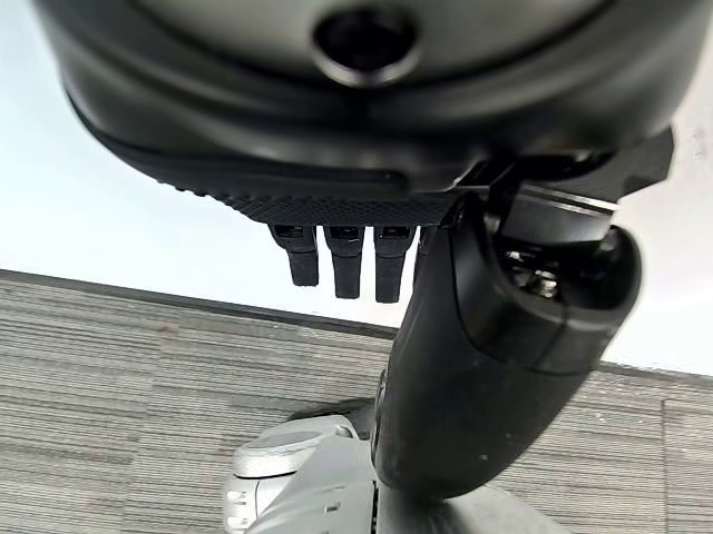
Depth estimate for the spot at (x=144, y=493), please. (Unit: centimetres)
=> It's roughly 52.5 cm from the lens.
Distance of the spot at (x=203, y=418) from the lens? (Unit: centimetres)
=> 55.7 cm or so.
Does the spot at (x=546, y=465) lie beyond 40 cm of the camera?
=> Yes
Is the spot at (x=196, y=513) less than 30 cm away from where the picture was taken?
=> No
